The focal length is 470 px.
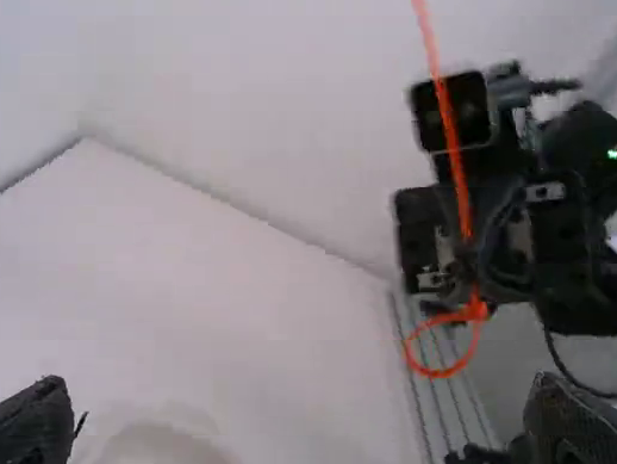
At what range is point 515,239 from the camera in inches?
9.62

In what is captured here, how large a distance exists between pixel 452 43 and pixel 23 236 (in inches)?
29.21

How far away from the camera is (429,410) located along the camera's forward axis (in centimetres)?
68.5

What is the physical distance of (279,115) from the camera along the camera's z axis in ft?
2.884

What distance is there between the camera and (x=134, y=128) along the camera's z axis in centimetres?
90.4

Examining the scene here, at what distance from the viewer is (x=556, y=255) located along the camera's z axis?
255 mm

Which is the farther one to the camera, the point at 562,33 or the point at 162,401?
the point at 562,33

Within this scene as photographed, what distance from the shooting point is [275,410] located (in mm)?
574

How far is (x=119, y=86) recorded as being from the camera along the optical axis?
0.864 m

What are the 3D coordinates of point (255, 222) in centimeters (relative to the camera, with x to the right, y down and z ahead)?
(-11.0, -2.0, 96.4)

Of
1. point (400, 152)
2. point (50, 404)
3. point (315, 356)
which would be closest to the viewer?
point (50, 404)

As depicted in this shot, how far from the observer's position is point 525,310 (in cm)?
101.8

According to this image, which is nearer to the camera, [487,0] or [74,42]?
[74,42]

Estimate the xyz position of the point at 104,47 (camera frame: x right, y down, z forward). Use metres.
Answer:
(-0.374, -0.337, 0.834)

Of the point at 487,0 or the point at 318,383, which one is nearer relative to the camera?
the point at 318,383

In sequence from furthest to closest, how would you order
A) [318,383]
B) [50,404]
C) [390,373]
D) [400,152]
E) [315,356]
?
[400,152] → [390,373] → [315,356] → [318,383] → [50,404]

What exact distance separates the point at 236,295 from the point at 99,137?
46.0 centimetres

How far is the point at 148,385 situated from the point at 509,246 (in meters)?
0.425

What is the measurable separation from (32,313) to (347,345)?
459mm

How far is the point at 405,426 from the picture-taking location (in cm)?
66.9

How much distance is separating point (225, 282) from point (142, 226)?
0.167 metres

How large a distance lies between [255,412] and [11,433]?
518mm

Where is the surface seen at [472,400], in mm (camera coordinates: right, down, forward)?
(259, 266, 741)
